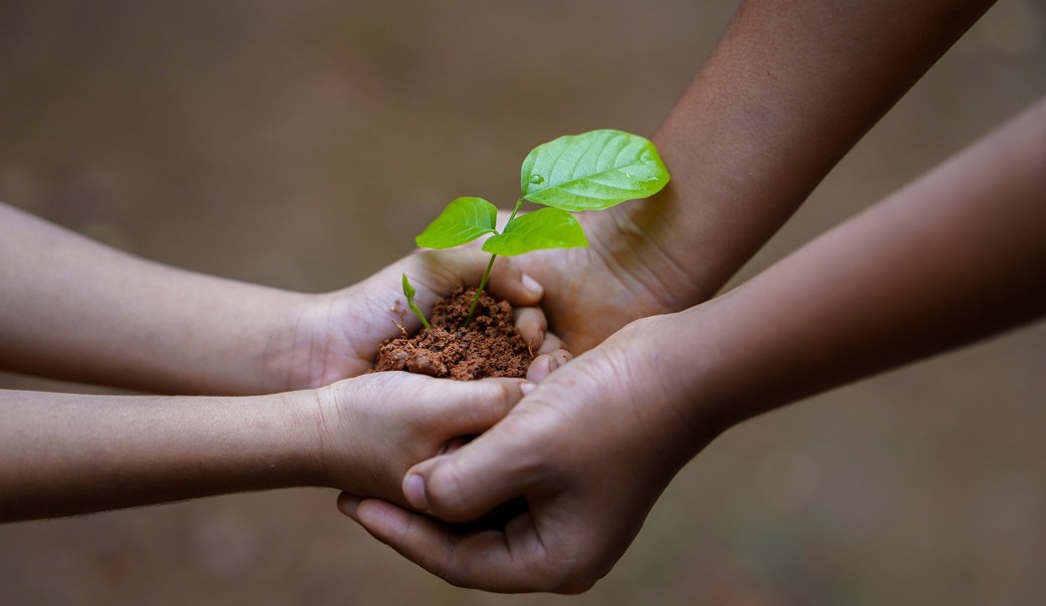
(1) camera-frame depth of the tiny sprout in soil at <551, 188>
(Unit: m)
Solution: 0.44 metres
